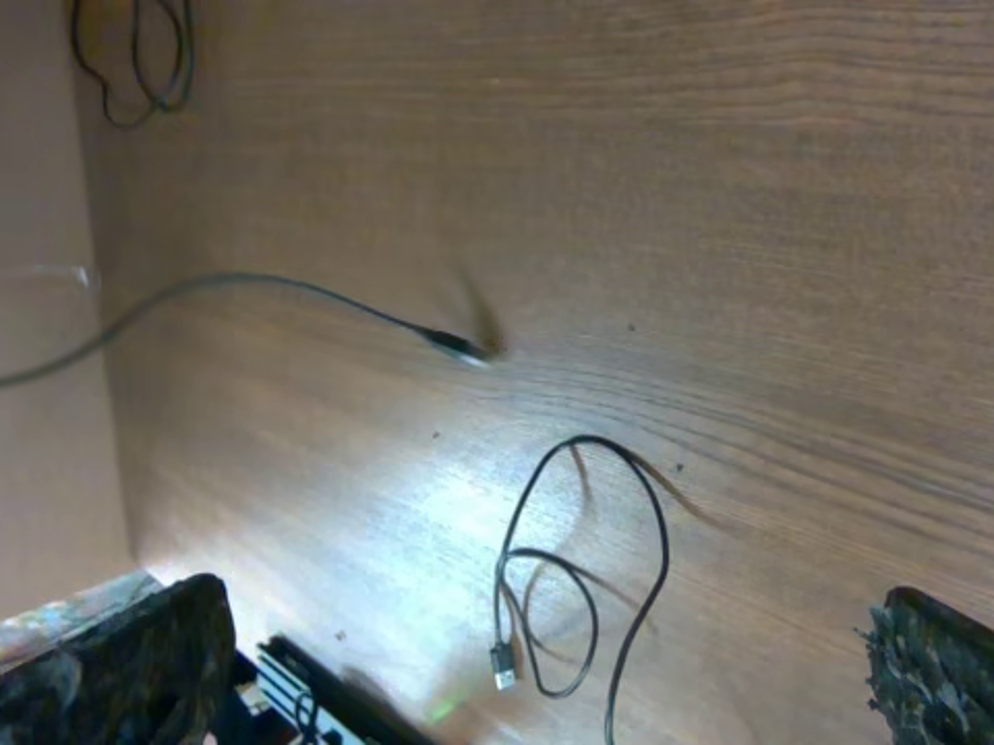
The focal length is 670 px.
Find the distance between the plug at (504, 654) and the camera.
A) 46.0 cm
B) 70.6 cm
A) 46.0 cm

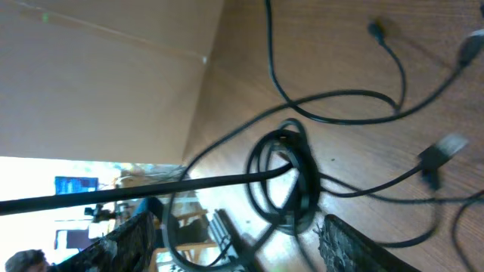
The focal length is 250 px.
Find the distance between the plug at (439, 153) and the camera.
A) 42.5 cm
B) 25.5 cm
B) 25.5 cm

